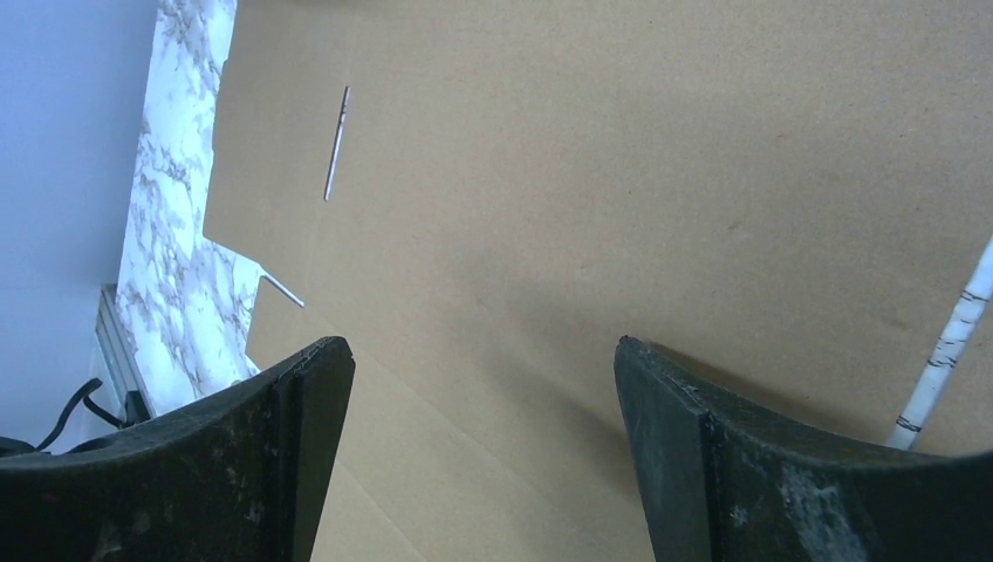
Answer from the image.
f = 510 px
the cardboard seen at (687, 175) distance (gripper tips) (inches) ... 3
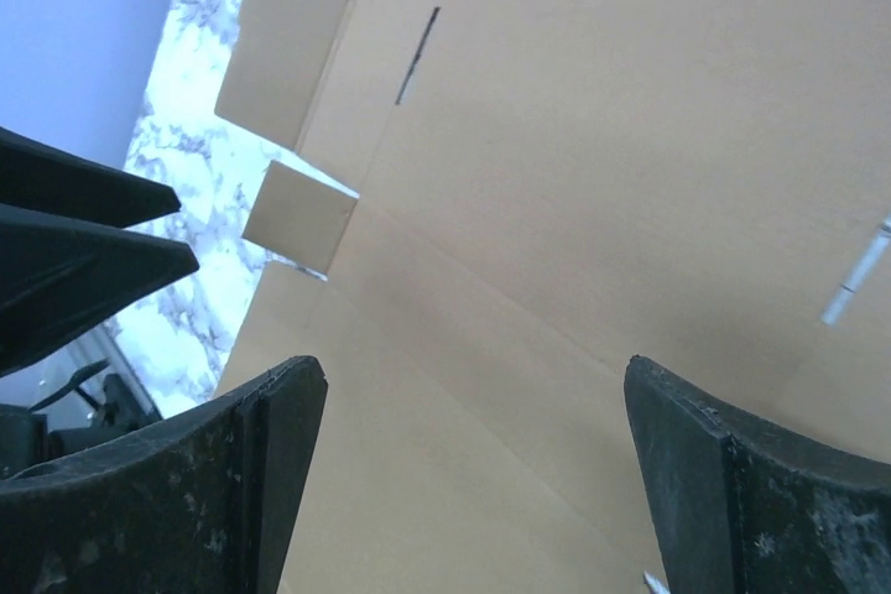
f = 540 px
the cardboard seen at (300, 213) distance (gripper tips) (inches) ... 10
